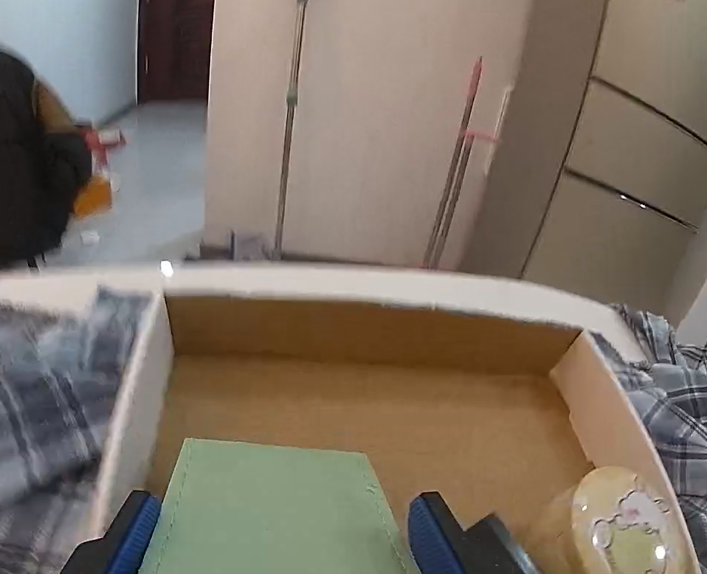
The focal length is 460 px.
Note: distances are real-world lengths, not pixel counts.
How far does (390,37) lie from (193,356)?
1341 millimetres

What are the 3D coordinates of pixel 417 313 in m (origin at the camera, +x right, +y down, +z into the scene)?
(0.033, 0.013, 0.230)

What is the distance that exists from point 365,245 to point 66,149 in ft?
3.43

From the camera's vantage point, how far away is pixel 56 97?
0.96 meters

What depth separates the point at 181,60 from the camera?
3486 mm

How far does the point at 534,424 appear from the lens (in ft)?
0.77

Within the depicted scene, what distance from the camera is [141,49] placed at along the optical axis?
3383 millimetres

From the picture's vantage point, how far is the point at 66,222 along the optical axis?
114.8cm

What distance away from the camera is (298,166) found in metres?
1.47

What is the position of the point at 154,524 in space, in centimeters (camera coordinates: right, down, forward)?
(-5.0, 5.9, 9.6)

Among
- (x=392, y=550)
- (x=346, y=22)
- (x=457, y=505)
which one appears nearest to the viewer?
(x=392, y=550)

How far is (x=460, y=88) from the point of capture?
1.35 metres

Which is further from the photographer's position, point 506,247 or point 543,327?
point 506,247

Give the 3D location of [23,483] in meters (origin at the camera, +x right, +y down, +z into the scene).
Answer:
(-0.140, 0.079, 0.142)

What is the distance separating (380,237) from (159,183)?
1337 millimetres

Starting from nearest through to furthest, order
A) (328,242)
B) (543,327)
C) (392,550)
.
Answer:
(392,550) < (543,327) < (328,242)

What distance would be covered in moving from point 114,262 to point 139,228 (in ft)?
0.94

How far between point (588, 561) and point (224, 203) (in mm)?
1564

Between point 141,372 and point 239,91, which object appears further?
point 239,91

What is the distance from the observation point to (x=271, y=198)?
152.1 centimetres

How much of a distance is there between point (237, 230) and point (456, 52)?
98.4cm

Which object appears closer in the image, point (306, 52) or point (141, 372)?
point (141, 372)

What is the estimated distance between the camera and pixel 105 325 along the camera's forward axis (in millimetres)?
227
